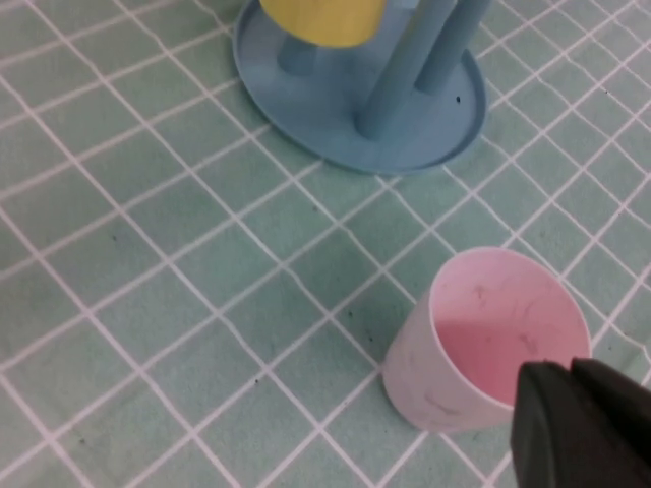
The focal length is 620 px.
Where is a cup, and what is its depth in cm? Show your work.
Pixel: (493, 312)
Opposite edges: (395, 405), (556, 279)
Apparent size = sqrt((556 - 395)**2 + (405 - 279)**2) = 204 px
Actual size ~ 10.1 cm
Distance from the camera = focal length * actual size / apparent size = 620 * 10.1 / 204 = 30.7 cm
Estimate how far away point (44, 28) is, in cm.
38.5
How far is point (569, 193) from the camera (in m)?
0.467
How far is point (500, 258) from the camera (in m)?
0.294
